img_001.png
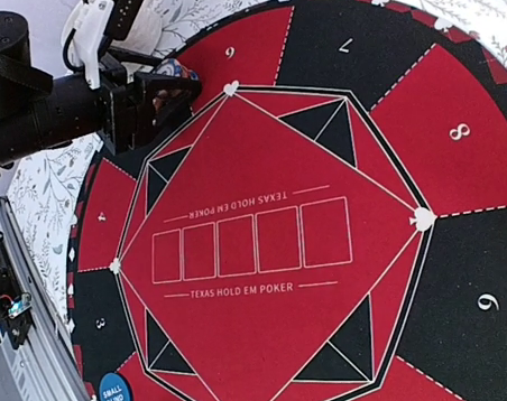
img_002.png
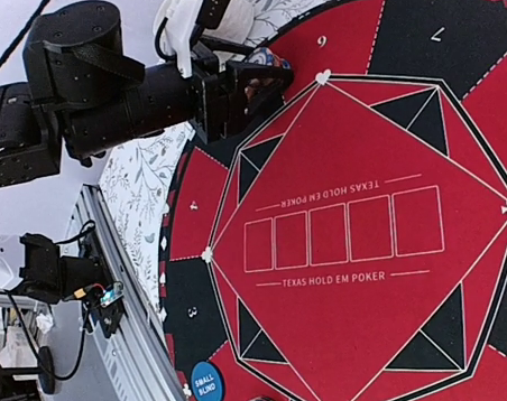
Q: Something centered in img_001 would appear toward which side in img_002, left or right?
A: right
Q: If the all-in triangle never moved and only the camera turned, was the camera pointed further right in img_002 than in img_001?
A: no
